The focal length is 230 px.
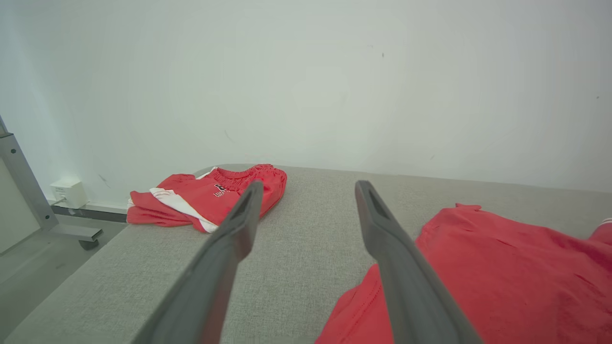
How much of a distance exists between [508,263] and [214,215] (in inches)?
13.26

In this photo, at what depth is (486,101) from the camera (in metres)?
0.565

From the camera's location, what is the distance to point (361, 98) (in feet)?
1.932

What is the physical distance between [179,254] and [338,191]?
256 mm

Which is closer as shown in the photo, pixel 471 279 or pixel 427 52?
pixel 471 279

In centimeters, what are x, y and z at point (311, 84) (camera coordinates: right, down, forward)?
(1.1, -25.1, 58.6)

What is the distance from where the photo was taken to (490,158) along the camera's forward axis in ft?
2.045

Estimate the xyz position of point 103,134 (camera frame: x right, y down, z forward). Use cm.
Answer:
(-63.3, -15.2, 69.3)

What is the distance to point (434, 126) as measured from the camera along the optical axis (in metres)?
0.601

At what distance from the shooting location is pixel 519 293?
20.0 cm

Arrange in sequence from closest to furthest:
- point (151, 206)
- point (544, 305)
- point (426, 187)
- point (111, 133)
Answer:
point (544, 305) → point (151, 206) → point (426, 187) → point (111, 133)

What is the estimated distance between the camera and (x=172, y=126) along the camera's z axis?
66.5 centimetres

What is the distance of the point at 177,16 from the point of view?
0.548 m

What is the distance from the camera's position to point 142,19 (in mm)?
557

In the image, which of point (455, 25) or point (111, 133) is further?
point (111, 133)

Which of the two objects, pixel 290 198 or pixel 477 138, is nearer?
pixel 290 198

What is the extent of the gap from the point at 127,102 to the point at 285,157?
0.484 meters

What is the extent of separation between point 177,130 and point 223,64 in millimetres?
238

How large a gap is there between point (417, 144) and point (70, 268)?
1061 mm

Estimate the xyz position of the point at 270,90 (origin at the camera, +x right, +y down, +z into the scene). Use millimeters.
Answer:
(-96, -241, 601)

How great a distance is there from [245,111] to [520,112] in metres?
0.716

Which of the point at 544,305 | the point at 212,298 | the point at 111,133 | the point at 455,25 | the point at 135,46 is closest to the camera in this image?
the point at 212,298

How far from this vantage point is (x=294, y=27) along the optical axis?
539 mm
